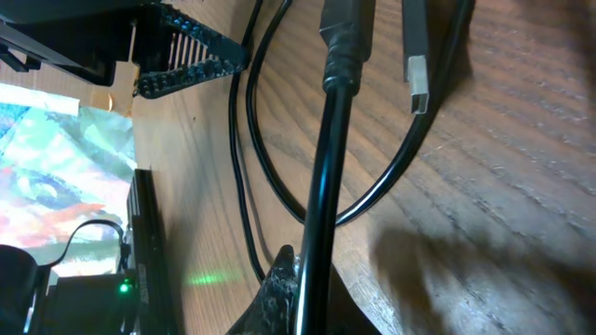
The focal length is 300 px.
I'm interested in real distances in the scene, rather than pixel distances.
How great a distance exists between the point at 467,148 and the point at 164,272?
0.984 feet

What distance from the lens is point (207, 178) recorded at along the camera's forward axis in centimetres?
24.6

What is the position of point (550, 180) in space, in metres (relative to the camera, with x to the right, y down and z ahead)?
(0.059, 0.003, 0.069)

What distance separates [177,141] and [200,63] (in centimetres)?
15.5

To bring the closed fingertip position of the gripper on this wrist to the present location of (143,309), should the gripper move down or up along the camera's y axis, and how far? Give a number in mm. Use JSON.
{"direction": "down", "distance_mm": 88}

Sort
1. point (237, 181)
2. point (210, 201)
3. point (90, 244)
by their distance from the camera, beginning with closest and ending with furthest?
point (237, 181) → point (210, 201) → point (90, 244)

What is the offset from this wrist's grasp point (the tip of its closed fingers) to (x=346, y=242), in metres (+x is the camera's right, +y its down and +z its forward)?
(0.020, -0.006, 0.021)

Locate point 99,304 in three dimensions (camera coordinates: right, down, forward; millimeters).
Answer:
(-168, 119, 256)

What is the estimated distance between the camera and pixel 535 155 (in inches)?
2.83

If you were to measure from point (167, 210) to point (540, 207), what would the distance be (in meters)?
0.330

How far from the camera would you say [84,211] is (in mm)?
830

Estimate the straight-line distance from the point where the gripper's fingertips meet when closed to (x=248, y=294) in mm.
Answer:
87

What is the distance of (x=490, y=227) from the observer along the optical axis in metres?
0.077

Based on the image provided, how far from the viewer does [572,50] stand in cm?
6.9

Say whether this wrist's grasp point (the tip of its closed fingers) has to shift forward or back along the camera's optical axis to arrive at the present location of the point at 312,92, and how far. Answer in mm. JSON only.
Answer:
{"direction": "forward", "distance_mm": 53}

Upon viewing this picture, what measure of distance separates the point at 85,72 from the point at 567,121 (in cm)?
21.1

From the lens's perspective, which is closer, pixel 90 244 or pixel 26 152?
pixel 26 152

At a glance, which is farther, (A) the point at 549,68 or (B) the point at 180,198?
(B) the point at 180,198

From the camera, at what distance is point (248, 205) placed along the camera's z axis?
18.4 centimetres

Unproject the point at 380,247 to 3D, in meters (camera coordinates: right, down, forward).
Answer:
(0.029, 0.028, 0.104)

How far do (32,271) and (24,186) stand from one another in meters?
0.649

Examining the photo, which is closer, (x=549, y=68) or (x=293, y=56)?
(x=549, y=68)

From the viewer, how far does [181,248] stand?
27.5 centimetres

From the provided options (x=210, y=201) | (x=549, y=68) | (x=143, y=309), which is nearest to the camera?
(x=549, y=68)

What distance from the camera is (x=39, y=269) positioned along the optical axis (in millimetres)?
265

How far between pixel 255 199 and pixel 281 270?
0.104 m

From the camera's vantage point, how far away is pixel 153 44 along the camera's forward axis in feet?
0.658
